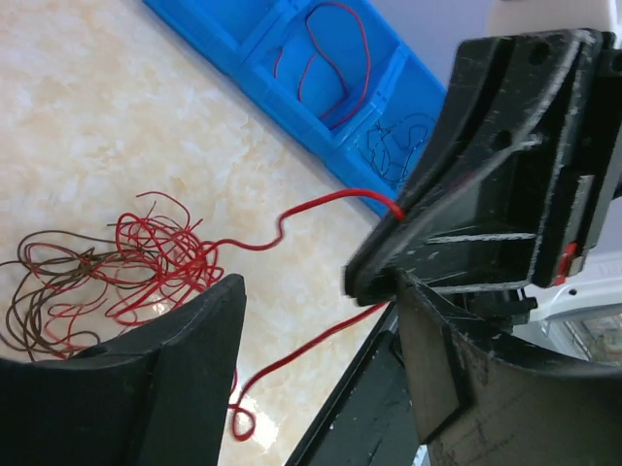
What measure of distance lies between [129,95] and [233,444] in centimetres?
36.0

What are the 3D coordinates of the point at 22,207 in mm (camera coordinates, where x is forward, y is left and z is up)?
(302, 236, 21)

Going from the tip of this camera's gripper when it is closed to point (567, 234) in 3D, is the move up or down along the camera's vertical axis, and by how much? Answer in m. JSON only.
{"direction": "up", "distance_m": 0.019}

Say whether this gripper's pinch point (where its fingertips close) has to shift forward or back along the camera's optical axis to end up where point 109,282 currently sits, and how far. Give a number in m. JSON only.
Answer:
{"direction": "forward", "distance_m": 0.171}

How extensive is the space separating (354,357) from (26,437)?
0.431 metres

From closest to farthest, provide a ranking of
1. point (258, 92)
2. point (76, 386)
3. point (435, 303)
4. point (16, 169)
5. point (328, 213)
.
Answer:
1. point (76, 386)
2. point (435, 303)
3. point (16, 169)
4. point (258, 92)
5. point (328, 213)

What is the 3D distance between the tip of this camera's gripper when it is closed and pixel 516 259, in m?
0.088

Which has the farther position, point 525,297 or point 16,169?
point 525,297

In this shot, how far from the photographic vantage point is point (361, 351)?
1.515 feet

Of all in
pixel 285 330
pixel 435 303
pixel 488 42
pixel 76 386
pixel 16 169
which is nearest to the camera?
pixel 76 386

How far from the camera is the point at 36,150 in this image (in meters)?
0.323

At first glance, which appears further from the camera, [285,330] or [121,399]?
[285,330]

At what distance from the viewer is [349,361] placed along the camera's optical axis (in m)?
0.444

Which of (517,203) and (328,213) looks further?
(328,213)

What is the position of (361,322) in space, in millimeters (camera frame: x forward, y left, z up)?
(477, -56, -112)

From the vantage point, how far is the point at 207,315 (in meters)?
0.102

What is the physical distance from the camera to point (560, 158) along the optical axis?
0.471 feet

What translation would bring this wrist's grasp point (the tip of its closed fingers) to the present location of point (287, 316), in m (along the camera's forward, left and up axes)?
(0.266, 0.032, -0.071)

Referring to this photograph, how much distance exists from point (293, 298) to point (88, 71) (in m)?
0.317

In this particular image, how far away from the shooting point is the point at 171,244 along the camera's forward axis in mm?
365

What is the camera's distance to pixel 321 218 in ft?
1.639

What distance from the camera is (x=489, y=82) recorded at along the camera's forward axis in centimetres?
15.4

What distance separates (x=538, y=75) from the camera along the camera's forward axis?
0.135 m

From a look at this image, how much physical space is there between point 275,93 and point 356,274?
369 mm

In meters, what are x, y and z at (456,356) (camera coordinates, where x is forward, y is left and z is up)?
(0.082, -0.031, -0.027)

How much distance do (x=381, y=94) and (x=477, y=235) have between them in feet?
1.238

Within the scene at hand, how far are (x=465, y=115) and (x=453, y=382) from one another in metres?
0.114
